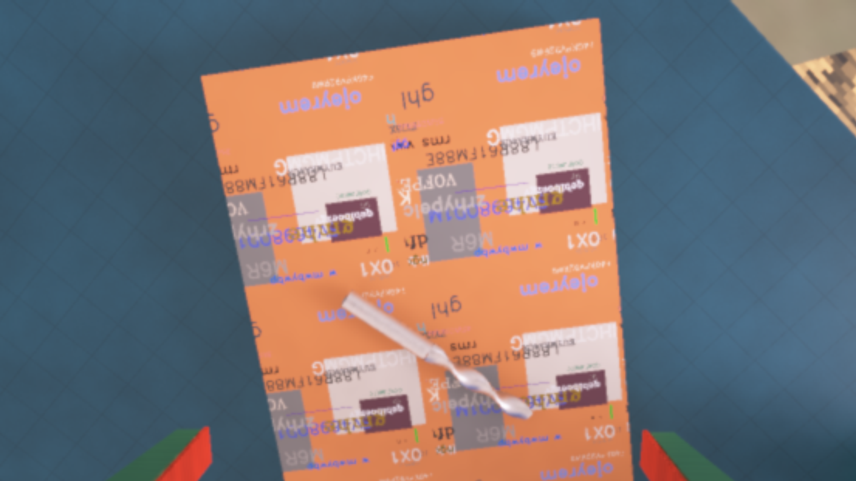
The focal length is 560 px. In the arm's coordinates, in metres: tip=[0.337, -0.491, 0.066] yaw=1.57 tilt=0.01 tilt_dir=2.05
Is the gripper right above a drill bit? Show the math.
Drill bit: pixel (431, 351)
Spot straight below the gripper: (430, 334)
Offset right in the image ≈ 0.001 m
Offset up in the image ≈ -0.005 m
Image right, in the arm's axes = (cos(yaw), sin(yaw)) = (cos(1.57), sin(1.57)) = (0.001, 1.000)
Image up, in the arm's axes = (-sin(yaw), cos(yaw)) = (-1.000, 0.001)
Move = offset right × image right + offset up × image up = 0.001 × (0.001, 1.000) + (-0.005) × (-1.000, 0.001) = (0.005, 0.001) m
Target = tip + move = (0.337, -0.491) + (0.005, 0.001) = (0.342, -0.490) m
Length of the move = √(0.005² + 0.001²) = 0.005 m
Lined up (within 0.02 m)? 0.005 < 0.02, so yes
